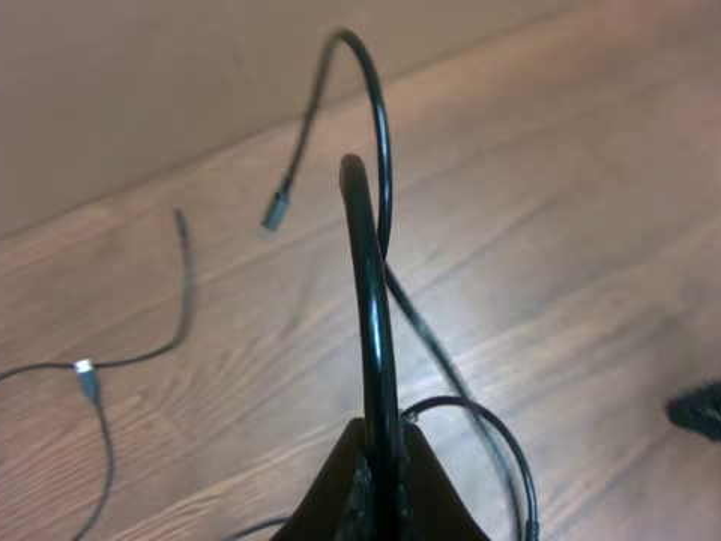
Which one is less deep in the scene, the spot at pixel (500, 281) or the spot at pixel (12, 63)?
A: the spot at pixel (12, 63) B: the spot at pixel (500, 281)
A

How far does the spot at pixel (63, 392) lie from the point of view of this shot?
A: 22 inches B: 100 inches C: 215 inches D: 46 inches
A

please estimate depth for the spot at pixel (367, 116)
A: 15 inches B: 26 inches
B

Pick the nearer of the spot at pixel (547, 131) and the spot at pixel (697, 436).
A: the spot at pixel (697, 436) B: the spot at pixel (547, 131)
A

please estimate depth for the spot at pixel (410, 29)
A: 24 inches B: 88 inches C: 13 inches D: 46 inches
A

